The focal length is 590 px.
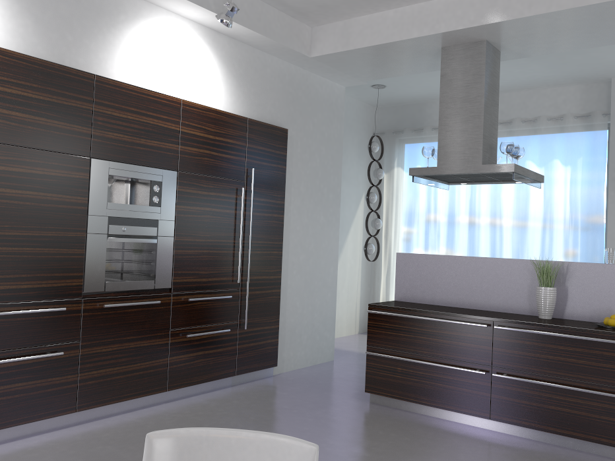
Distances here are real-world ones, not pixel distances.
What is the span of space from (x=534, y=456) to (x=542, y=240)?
409 centimetres

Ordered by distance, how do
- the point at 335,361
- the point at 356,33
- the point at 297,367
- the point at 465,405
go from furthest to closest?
the point at 335,361 > the point at 297,367 > the point at 356,33 > the point at 465,405

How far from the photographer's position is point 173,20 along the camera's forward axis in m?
4.80

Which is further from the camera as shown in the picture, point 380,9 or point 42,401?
point 380,9

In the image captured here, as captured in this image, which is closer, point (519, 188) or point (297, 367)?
point (297, 367)

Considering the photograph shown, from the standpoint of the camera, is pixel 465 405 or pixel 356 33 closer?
pixel 465 405

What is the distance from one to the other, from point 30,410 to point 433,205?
6026 millimetres

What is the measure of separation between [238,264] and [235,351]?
0.81m

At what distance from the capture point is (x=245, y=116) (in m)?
5.52

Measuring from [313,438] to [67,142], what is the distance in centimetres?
266

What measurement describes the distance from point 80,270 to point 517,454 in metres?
3.26

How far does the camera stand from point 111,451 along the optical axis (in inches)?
146

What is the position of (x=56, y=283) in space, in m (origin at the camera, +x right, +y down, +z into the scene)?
(-1.70, 0.36, 4.00)

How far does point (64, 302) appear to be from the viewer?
13.3ft

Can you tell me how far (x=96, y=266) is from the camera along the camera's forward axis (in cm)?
424

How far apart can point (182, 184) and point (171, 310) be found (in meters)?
1.04

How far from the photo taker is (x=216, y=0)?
478 cm

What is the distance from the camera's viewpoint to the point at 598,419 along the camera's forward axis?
13.0 feet

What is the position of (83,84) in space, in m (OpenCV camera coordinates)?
(-1.57, -1.03, 4.11)

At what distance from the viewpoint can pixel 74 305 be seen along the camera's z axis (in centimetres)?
410

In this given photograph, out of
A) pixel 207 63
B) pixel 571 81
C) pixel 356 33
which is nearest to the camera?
pixel 207 63

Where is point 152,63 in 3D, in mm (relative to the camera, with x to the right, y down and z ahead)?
(-1234, -1327, 4647)

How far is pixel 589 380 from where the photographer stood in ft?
13.1
